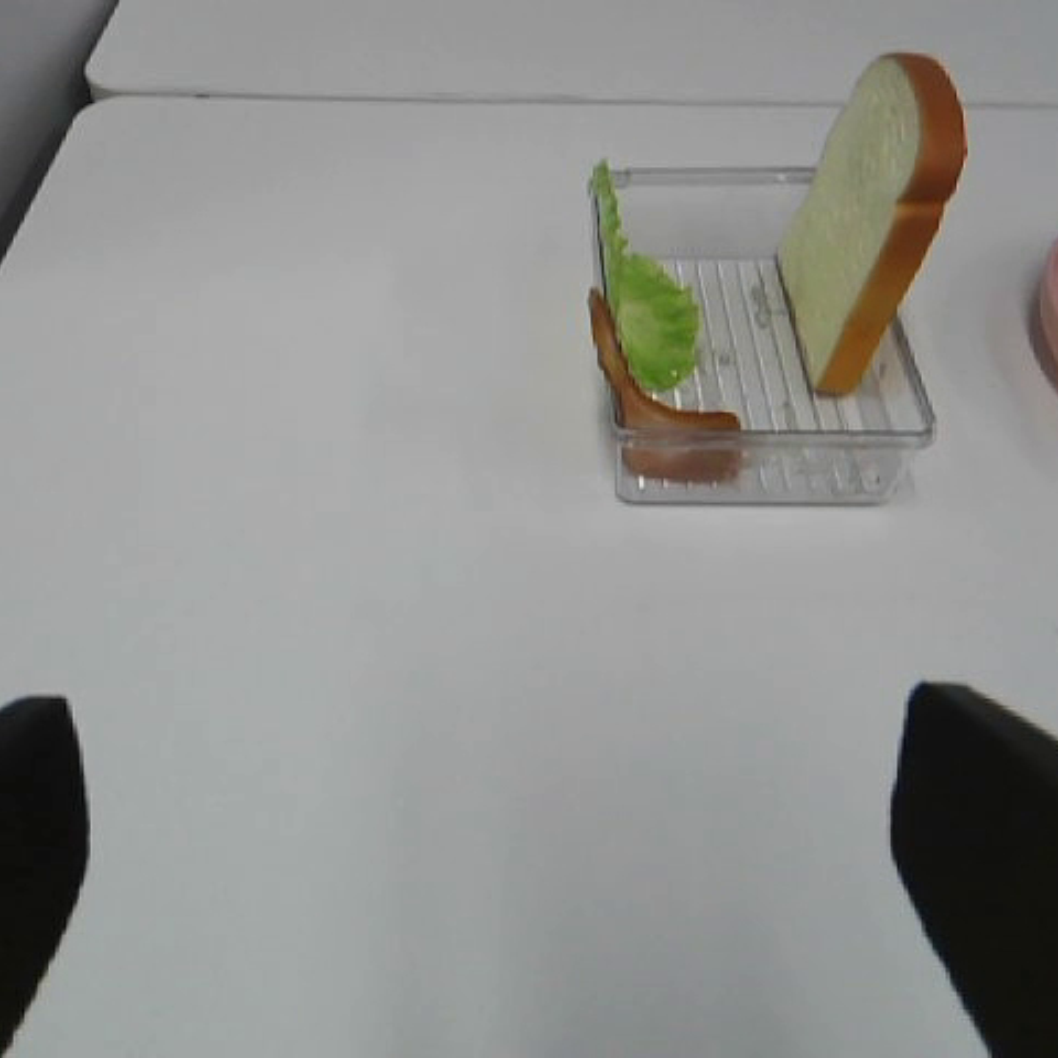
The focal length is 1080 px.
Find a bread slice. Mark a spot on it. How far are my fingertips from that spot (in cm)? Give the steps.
Where the fingertips would meet: pixel (486, 766), depth ≈ 12.1 cm
Bread slice: pixel (867, 221), depth ≈ 48.1 cm
Forward = object depth − fingertip depth = 48.1 − 12.1 = 36.0 cm
Right of the fingertips ≈ 16.7 cm
Down from the fingertips ≈ -14.5 cm
Distance = √(forward² + right² + down²) = √(36.0² + 16.7² + (-14.5)²) = 42.3 cm
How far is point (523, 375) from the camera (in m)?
0.54
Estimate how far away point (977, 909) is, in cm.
10.5
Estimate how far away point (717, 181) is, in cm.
56.8
